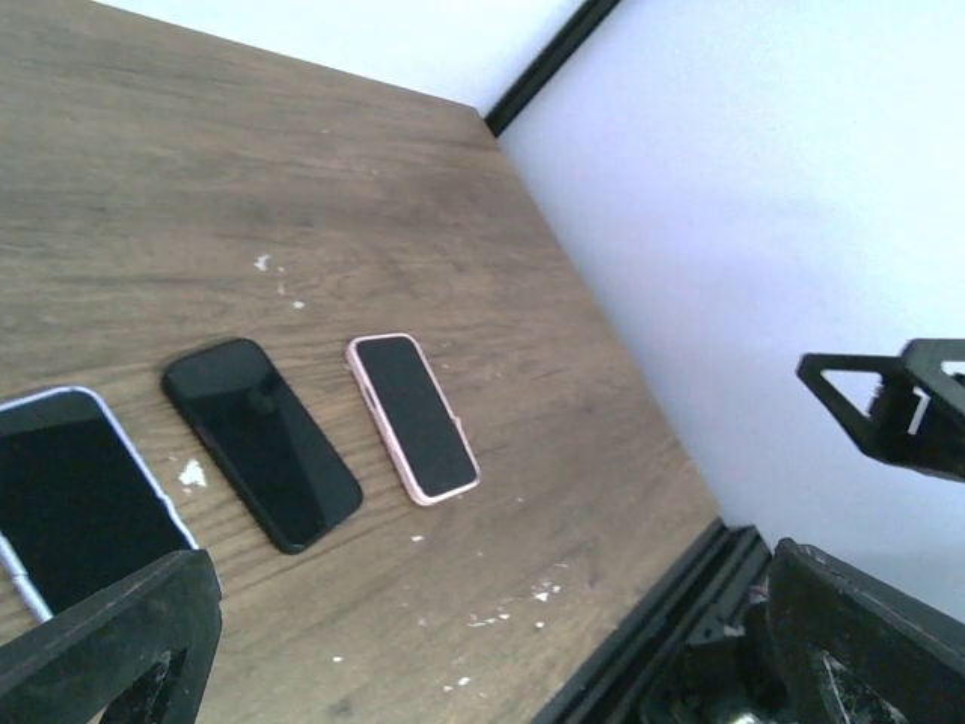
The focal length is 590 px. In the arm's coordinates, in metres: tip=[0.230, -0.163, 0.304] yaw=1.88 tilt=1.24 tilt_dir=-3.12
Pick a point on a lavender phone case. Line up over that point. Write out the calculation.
Lavender phone case: pixel (76, 490)
Spot straight below the gripper: below the picture
Error right in the picture ~ -0.056 m
Error up in the picture ~ 0.118 m
Picture right, in the arm's axes = (cos(yaw), sin(yaw)) = (cos(1.88), sin(1.88)) = (-0.304, 0.953)
Picture up, in the arm's axes = (-sin(yaw), cos(yaw)) = (-0.953, -0.304)
Move = error right * picture right + error up * picture up = -0.056 * (-0.304, 0.953) + 0.118 * (-0.953, -0.304) = (-0.095, -0.089) m
New position = tip + move = (0.230, -0.163) + (-0.095, -0.089) = (0.135, -0.252) m
Distance to move = sqrt((-0.095)**2 + (-0.089)**2) = 0.130 m
Lined up already (within 0.02 m)? 0.130 >= 0.02, so no
